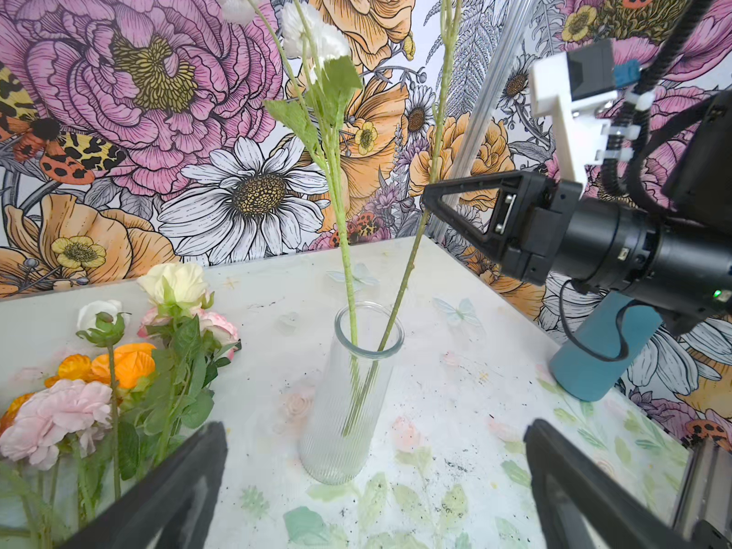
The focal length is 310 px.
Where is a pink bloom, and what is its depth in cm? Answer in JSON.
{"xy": [404, 433], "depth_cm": 43.4}
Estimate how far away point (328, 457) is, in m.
0.34
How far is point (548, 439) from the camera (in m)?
0.09
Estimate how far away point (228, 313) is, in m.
0.52
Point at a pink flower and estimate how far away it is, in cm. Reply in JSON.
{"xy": [72, 406], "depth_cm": 29.6}
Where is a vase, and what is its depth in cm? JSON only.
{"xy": [349, 395], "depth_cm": 29.3}
